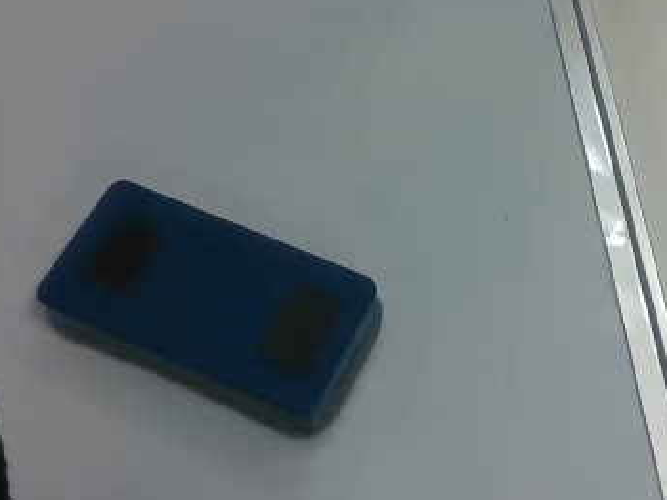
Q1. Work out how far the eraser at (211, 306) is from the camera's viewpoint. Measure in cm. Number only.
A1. 40.7

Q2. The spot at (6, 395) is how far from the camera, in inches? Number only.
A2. 16.7

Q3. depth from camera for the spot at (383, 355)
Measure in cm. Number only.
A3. 42.2

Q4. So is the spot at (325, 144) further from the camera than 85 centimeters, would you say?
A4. nope

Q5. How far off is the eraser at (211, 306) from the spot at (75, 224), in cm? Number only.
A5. 8.3

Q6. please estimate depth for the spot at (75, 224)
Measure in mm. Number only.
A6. 460

